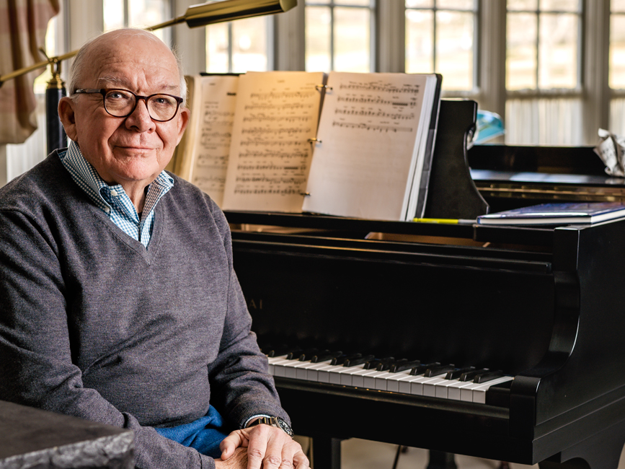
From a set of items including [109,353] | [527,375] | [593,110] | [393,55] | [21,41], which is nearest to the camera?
[109,353]

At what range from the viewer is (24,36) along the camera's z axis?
302 cm

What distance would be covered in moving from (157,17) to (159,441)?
4235 mm

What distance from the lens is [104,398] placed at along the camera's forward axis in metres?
1.36

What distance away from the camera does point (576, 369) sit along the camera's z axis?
174 centimetres

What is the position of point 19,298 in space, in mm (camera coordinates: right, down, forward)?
(-437, 95, 1233)

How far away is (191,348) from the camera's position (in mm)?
1455

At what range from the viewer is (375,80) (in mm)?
2112

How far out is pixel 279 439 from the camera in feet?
4.84

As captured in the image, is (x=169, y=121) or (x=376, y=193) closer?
(x=169, y=121)

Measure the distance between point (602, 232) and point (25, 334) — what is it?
1213 mm

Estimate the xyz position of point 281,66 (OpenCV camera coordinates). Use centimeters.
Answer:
(-23, -123, 608)

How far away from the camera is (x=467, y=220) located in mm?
2002

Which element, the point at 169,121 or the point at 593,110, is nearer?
the point at 169,121

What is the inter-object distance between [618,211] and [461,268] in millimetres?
397

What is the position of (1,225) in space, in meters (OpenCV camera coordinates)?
(-0.47, -0.01, 1.26)

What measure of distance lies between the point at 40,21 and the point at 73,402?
86.3 inches

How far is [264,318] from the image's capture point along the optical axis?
2144mm

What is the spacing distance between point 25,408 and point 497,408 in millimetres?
1265

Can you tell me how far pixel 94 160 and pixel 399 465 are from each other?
7.27ft

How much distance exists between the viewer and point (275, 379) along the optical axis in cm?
193

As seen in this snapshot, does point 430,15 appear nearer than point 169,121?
No

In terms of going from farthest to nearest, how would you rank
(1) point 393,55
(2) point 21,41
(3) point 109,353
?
(1) point 393,55
(2) point 21,41
(3) point 109,353
